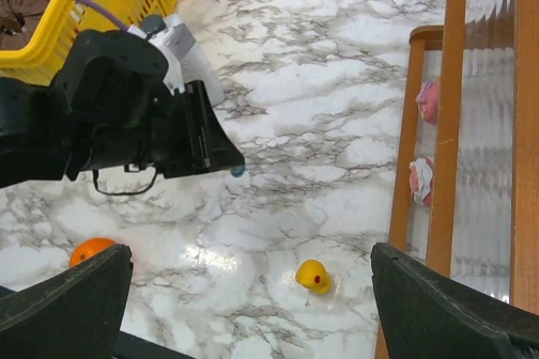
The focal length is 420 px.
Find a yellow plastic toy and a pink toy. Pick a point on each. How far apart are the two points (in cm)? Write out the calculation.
Yellow plastic toy: pixel (313, 277), depth ≈ 49.6 cm
Pink toy: pixel (428, 97), depth ≈ 51.7 cm
Offset in the image plane ≈ 26.1 cm
Depth offset = 51.7 - 49.6 = 2.1 cm
Total distance = sqrt(offset in the image plane^2 + depth offset^2) = sqrt(26.1^2 + 2.1^2) = 26.2 cm
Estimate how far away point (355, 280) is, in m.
0.533
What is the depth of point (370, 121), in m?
0.610
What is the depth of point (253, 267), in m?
0.579
